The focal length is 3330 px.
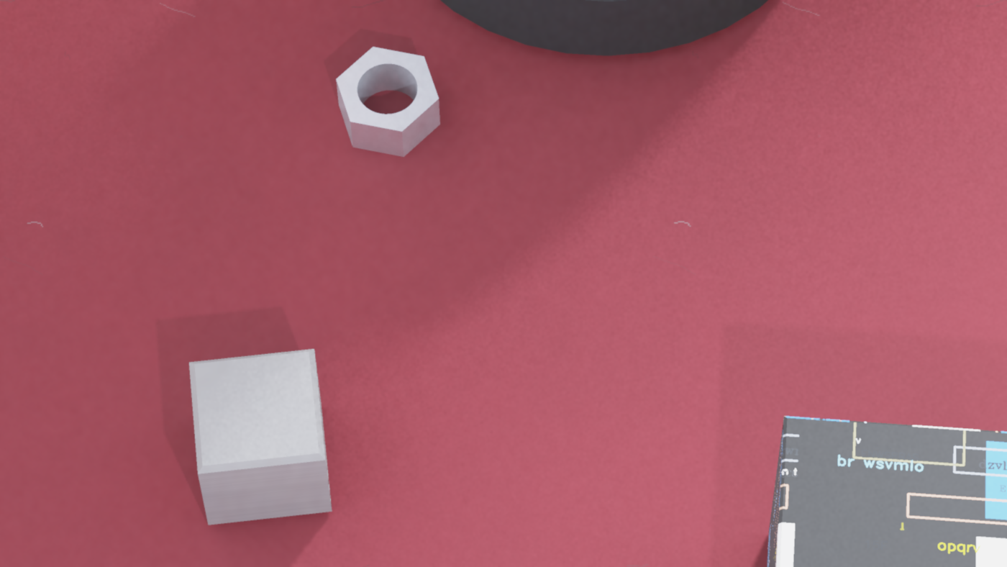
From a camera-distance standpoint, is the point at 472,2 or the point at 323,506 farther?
the point at 472,2

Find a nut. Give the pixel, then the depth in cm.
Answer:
(387,77), 94.1 cm

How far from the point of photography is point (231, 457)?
85.2 centimetres

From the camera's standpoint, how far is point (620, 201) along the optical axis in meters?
0.927

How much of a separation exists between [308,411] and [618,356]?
0.307 ft

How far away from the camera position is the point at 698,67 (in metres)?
0.950

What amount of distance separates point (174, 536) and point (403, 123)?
134 mm

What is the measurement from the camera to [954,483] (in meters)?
0.808

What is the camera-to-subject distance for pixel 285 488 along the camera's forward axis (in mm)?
865

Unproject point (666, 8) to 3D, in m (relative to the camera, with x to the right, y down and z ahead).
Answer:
(0.046, -0.077, 0.930)

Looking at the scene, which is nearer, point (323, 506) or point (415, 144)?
point (323, 506)

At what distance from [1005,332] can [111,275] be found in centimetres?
24.6

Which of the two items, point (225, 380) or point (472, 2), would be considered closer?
point (225, 380)

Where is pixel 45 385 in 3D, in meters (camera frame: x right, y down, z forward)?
(-0.124, 0.028, 0.901)

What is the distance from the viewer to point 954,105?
942 millimetres

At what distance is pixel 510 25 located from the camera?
944 mm

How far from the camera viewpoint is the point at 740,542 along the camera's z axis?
875 mm

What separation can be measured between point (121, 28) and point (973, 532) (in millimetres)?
304
